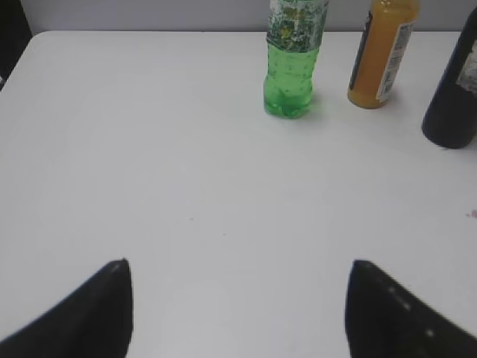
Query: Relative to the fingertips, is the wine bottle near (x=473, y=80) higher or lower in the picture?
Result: higher
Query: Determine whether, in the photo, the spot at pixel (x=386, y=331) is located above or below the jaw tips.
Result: below
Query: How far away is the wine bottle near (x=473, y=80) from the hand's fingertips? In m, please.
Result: 0.409
